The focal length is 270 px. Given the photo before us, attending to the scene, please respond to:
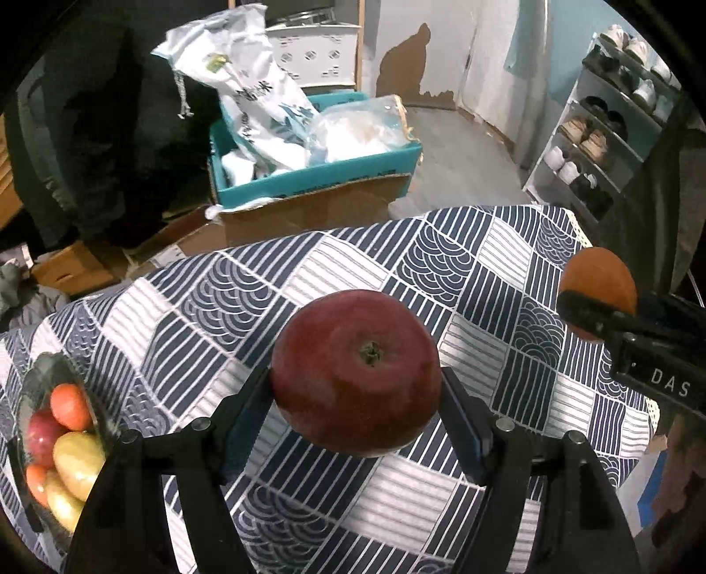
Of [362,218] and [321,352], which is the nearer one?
[321,352]

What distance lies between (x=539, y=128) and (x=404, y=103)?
810 mm

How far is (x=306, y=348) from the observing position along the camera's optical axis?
89 mm

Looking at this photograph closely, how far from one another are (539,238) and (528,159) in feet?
3.831

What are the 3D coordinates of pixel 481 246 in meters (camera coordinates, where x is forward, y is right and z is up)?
(0.281, 0.149, 0.058)

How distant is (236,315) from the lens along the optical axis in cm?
22.3

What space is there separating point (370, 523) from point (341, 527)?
0.023 meters

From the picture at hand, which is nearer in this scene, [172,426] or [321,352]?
[321,352]

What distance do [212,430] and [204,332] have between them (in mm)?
168

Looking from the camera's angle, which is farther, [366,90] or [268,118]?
[366,90]

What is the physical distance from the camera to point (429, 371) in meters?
0.092

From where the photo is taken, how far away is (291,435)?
0.188 meters

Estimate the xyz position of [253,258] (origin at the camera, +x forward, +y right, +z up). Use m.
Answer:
(0.239, -0.091, 0.036)

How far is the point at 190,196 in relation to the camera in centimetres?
59.2

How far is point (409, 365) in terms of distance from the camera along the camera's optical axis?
88mm

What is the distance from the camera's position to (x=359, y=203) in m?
0.465

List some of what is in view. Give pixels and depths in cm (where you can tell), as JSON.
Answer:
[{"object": "blue-and-white patterned tablecloth", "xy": [185, 309], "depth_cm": 21.2}, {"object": "clear glass bowl", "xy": [31, 383]}, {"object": "teal cardboard box", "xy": [317, 172], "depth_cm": 36.8}]

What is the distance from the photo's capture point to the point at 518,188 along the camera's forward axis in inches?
39.54
